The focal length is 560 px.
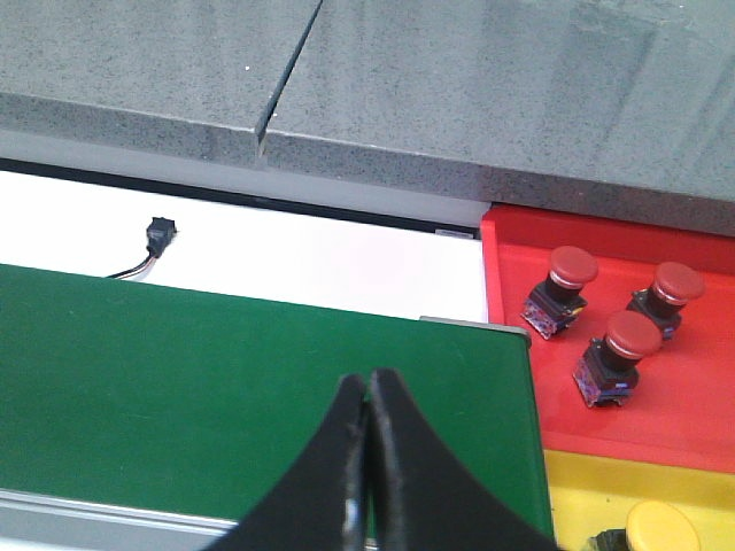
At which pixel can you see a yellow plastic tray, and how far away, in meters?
(574,482), 0.385 meters

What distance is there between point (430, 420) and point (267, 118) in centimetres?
31.4

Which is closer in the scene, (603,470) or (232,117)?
(603,470)

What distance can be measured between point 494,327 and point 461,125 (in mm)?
227

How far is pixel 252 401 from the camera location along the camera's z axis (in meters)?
0.336

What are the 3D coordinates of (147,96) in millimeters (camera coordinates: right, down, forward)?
(-196, -150, 516)

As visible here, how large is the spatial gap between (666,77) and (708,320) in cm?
31.1

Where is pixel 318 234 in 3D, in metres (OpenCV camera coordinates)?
(-0.044, -0.027, 0.550)

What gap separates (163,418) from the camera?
323 mm

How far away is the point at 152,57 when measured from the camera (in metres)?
0.569

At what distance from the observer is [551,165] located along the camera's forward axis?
19.84 inches

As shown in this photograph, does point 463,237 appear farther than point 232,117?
Yes

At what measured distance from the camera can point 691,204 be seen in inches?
19.66

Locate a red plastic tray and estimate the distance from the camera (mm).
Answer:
(701,425), 433 mm

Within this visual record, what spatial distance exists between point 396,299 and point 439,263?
6.4 centimetres

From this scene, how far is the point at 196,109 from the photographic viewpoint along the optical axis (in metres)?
0.511

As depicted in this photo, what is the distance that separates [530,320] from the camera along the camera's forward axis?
0.485 m

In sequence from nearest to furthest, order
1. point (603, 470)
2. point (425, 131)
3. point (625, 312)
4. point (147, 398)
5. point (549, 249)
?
point (147, 398) → point (603, 470) → point (625, 312) → point (425, 131) → point (549, 249)

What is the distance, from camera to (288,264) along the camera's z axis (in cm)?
51.8
